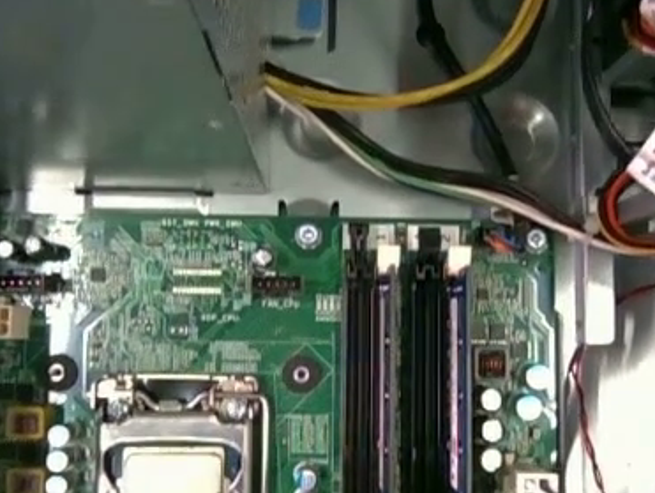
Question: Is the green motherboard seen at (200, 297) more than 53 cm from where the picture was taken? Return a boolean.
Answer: False

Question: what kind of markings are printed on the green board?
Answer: it has small white lettering and outlines printed on it.

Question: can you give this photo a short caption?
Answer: inside of an open desktop computer

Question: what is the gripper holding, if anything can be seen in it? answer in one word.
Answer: nothing

